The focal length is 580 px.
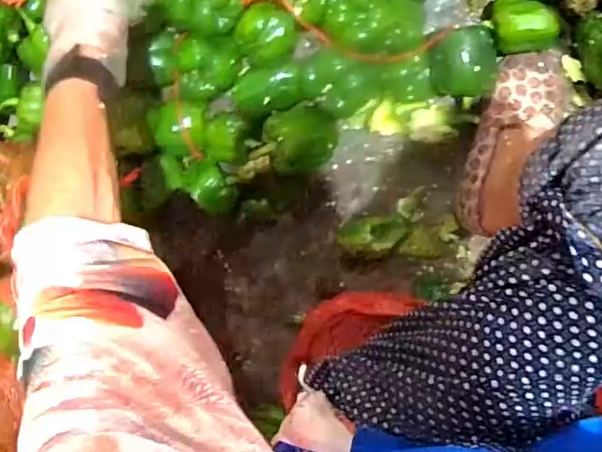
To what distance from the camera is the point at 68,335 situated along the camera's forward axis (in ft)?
0.890

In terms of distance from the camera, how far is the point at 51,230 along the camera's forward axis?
12.86 inches

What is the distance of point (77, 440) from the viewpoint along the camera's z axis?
222 mm

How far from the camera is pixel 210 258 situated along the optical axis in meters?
0.730

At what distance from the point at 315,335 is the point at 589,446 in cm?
43.3

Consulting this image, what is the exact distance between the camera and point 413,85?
1.987 ft

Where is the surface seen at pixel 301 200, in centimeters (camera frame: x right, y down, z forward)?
(0.1, -3.0, 68.5)

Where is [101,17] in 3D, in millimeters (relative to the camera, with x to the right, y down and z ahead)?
(-168, -159, 425)

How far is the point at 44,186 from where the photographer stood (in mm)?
360

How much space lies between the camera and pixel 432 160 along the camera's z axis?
2.075 ft

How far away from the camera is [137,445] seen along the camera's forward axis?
0.224 meters

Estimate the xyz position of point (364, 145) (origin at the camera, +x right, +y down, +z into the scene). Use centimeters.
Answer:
(7.1, -9.1, 64.1)

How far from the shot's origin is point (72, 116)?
0.385 m

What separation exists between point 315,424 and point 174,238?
384 mm
